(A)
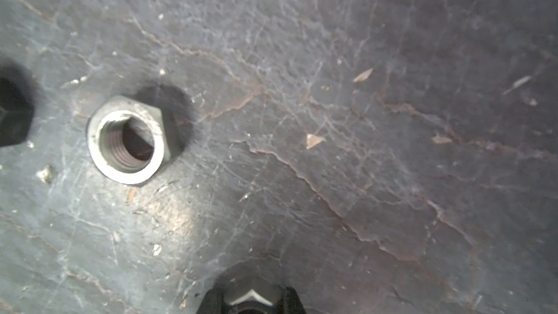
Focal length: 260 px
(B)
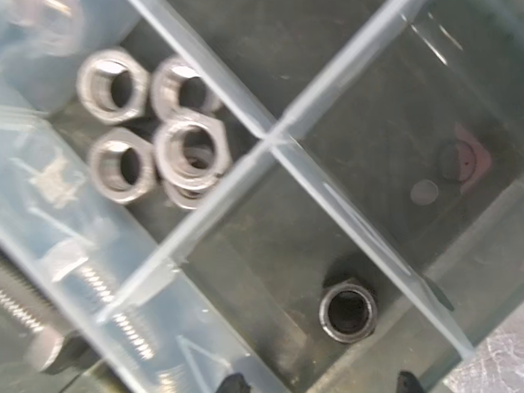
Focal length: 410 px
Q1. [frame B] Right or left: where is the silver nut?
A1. left

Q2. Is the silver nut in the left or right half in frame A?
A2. left

